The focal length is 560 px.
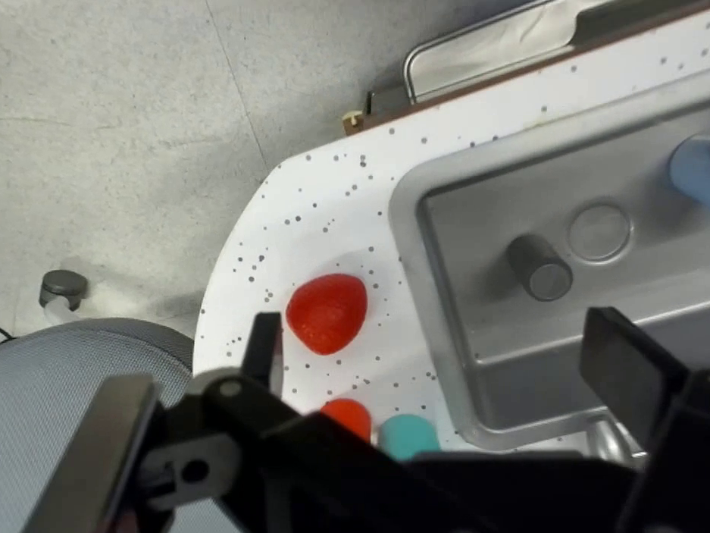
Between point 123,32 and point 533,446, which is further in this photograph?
point 123,32

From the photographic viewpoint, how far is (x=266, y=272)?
33.0cm

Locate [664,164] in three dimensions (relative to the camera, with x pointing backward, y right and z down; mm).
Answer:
(-365, 200, -66)

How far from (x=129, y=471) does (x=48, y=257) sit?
1.02 metres

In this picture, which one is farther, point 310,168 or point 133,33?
point 133,33

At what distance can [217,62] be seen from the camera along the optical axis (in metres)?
0.83

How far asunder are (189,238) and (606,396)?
0.86 metres

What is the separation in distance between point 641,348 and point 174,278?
0.92 meters

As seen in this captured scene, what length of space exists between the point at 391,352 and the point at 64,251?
0.82 meters

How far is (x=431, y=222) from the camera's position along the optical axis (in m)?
0.38

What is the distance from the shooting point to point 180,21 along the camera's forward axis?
814mm

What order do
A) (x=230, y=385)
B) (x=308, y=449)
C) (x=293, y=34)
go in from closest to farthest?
(x=308, y=449) → (x=230, y=385) → (x=293, y=34)

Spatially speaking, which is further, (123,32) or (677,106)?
(123,32)

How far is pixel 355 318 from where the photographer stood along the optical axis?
320 mm

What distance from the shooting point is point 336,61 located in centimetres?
81.9

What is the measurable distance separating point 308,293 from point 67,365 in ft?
0.92

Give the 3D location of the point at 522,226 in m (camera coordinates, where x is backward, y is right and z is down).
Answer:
(-0.384, 0.114, -0.028)

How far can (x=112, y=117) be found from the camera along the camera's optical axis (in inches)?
34.37

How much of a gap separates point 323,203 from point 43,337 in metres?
0.34

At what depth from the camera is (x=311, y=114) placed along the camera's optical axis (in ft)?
2.78

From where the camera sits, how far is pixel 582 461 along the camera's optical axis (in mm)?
96

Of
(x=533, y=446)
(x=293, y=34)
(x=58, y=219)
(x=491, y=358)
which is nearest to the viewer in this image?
(x=533, y=446)

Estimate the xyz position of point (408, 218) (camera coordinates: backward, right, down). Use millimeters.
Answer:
(-310, 29, -27)
